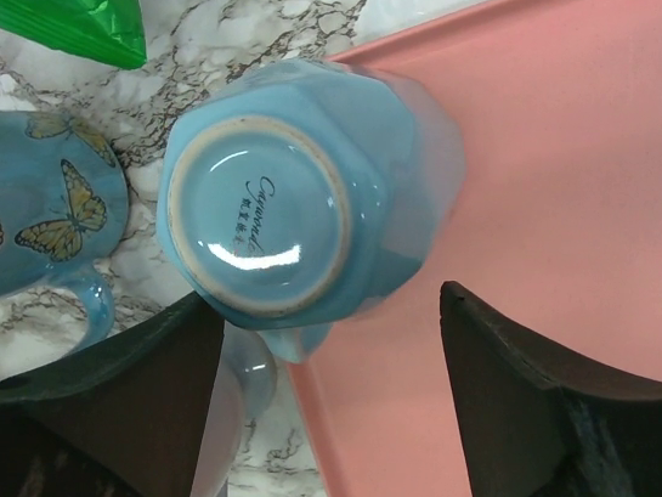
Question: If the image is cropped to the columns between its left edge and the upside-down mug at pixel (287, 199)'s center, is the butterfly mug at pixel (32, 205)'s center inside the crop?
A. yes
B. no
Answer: A

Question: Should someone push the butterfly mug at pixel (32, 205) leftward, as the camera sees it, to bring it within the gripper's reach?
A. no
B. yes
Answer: A

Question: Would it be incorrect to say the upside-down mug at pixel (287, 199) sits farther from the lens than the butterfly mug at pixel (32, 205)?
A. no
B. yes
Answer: B

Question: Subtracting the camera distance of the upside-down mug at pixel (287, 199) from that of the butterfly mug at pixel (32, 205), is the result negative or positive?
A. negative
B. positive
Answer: B

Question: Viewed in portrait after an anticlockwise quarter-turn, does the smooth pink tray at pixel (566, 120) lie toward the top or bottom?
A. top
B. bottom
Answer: A

